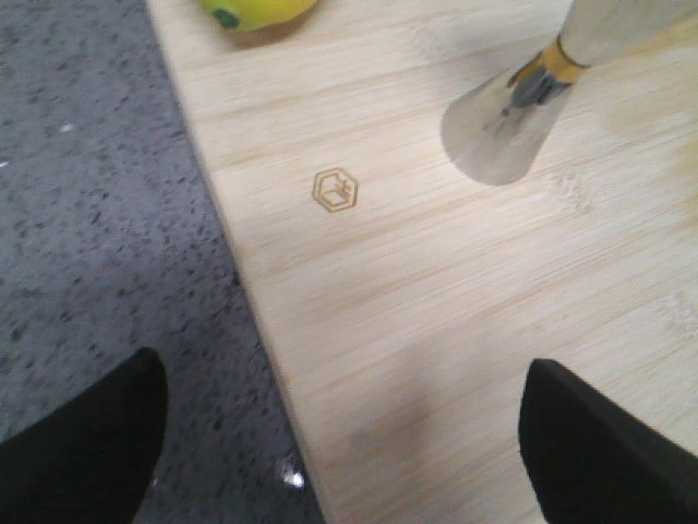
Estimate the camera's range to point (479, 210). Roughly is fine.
It's roughly 0.21 metres from the lens.

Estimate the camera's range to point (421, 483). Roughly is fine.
It's roughly 0.17 metres from the lens.

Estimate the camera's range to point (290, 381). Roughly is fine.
It's roughly 0.17 metres from the lens.

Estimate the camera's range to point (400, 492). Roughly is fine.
It's roughly 0.17 metres from the lens.

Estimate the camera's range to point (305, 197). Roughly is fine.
It's roughly 0.19 metres from the lens.

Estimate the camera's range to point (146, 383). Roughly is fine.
It's roughly 0.10 metres from the lens.

